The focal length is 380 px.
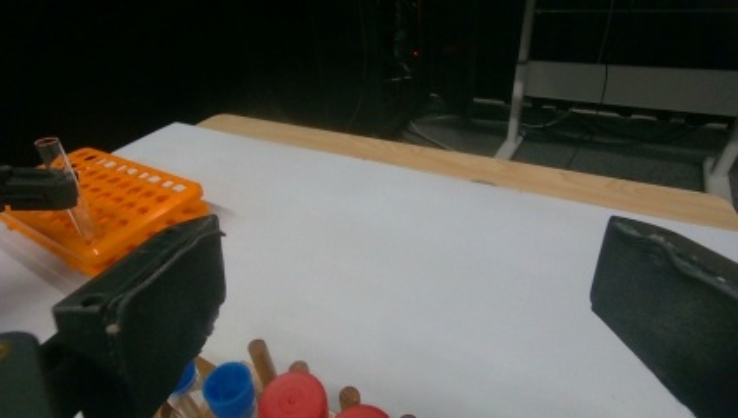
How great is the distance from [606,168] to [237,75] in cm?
161.9

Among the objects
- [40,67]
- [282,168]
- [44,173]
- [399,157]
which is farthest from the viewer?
[40,67]

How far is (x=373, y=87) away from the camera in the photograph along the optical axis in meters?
1.665

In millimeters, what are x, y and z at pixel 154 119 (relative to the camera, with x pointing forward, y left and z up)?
(1311, 746, 311)

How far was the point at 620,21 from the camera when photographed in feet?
5.094

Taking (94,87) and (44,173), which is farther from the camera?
(94,87)

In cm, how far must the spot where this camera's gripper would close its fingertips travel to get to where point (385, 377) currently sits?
17.9

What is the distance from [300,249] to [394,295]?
0.109m

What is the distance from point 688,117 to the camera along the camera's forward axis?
1733mm

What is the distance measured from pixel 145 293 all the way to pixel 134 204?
0.374m

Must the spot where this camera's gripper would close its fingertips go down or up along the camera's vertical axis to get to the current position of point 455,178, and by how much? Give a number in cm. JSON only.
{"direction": "up", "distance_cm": 4.2}

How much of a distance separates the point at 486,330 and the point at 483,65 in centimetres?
207.9

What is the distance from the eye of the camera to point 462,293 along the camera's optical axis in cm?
30.7

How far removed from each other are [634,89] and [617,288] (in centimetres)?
173.1

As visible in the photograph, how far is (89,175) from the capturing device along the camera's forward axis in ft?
1.447

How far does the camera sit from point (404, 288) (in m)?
0.317

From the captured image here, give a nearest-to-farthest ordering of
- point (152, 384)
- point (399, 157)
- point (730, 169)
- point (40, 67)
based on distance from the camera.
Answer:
point (152, 384), point (399, 157), point (40, 67), point (730, 169)

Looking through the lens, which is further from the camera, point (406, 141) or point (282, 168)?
point (406, 141)

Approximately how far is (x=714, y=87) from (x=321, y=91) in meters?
1.462

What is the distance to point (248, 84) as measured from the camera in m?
1.737

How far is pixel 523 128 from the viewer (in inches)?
74.67

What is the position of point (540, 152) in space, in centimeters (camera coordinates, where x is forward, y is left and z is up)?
(171.0, -78.1, 25.4)

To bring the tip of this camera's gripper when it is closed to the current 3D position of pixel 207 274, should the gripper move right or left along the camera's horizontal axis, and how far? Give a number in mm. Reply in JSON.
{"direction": "left", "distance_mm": 43}

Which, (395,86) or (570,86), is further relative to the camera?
(395,86)

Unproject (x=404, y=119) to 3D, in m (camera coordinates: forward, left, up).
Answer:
(2.036, -0.196, 0.479)

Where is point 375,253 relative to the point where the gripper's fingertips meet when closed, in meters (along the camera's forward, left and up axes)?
(0.244, 0.002, -0.036)

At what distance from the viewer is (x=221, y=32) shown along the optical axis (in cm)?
152.9
